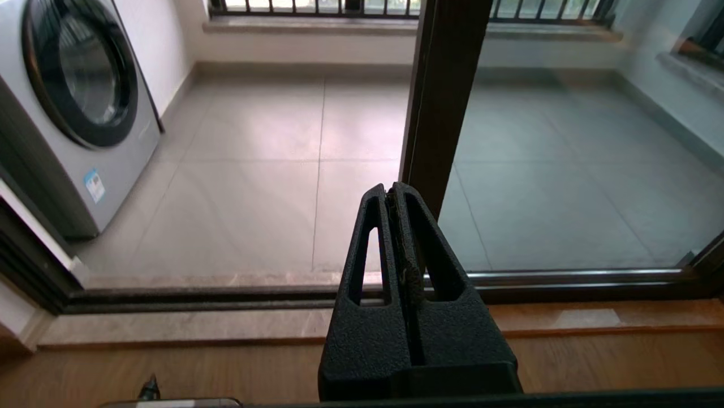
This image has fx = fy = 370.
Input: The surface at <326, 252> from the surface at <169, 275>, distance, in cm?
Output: 51.5 centimeters
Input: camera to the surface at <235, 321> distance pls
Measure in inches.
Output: 39.9 inches
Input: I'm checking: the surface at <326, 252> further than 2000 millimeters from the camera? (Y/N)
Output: N
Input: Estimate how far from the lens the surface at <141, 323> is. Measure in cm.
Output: 99.6 centimeters
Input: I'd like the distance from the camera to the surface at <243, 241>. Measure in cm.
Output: 128.6 centimeters
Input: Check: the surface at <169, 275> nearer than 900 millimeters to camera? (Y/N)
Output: N
